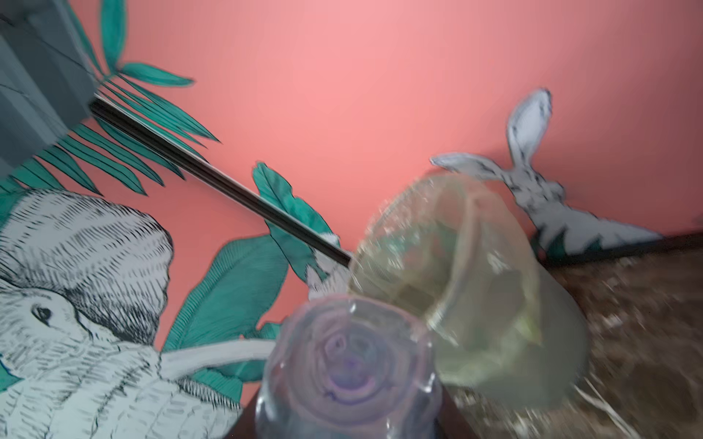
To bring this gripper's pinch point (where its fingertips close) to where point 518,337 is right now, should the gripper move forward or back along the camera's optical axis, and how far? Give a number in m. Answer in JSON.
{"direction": "forward", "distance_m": 0.169}

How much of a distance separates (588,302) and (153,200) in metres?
0.904

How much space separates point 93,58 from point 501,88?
78.1cm

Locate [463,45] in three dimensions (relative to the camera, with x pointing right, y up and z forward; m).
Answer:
(0.132, 0.195, 0.282)

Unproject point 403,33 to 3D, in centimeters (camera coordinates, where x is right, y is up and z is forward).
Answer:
(6.6, 21.7, 29.3)

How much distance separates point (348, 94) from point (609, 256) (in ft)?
1.573

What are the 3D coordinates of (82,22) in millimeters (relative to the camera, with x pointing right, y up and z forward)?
(-496, 359, 460)

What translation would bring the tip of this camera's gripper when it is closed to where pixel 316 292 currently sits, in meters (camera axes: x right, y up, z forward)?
(-0.097, -0.134, 0.656)

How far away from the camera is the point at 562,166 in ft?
1.125

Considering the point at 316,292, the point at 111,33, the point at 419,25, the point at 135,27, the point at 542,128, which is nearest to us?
the point at 419,25

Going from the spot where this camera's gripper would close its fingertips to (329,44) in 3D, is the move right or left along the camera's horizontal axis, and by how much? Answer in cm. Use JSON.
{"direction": "left", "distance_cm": 2.4}

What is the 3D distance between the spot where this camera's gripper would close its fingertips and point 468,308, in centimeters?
18.1

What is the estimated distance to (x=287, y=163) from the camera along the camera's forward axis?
56.7 centimetres

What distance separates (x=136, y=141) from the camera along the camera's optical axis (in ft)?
2.081

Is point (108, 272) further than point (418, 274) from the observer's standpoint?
Yes

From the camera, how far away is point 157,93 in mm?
536

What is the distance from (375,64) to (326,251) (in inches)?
21.49

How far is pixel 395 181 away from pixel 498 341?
30.3 cm

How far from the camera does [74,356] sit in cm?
47.4

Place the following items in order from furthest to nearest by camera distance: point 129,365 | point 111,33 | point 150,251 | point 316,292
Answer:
1. point 316,292
2. point 150,251
3. point 129,365
4. point 111,33

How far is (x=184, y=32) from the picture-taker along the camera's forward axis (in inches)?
15.84

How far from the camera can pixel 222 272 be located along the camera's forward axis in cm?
64.2

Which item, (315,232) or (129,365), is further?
(315,232)

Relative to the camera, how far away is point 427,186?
0.392 meters

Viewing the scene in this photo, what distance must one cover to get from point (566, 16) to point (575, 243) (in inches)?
13.70

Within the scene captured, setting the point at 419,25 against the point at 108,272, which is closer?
the point at 419,25

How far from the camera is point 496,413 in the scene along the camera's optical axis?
404 millimetres
